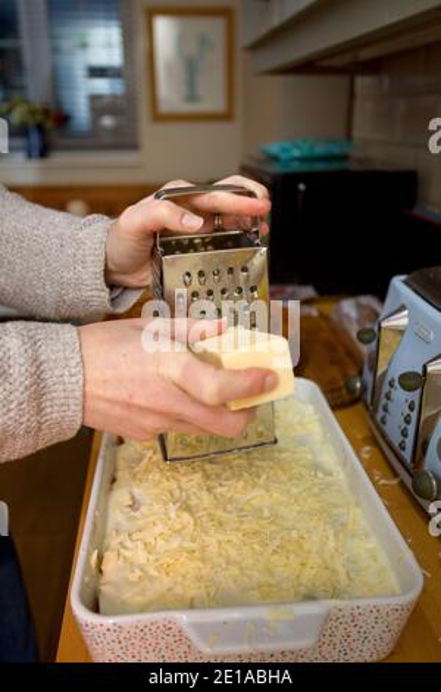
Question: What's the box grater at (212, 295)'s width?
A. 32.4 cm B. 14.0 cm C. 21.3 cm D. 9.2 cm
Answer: D.

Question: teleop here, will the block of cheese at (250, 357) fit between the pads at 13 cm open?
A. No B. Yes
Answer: B.

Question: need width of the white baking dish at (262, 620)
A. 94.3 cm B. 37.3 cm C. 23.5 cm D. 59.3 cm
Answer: C.

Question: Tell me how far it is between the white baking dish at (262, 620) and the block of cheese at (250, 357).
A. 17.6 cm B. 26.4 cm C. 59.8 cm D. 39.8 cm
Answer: A.

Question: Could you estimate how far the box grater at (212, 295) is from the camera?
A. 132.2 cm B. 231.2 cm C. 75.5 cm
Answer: C.

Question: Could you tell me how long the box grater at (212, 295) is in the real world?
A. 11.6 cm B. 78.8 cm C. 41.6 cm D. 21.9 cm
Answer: D.

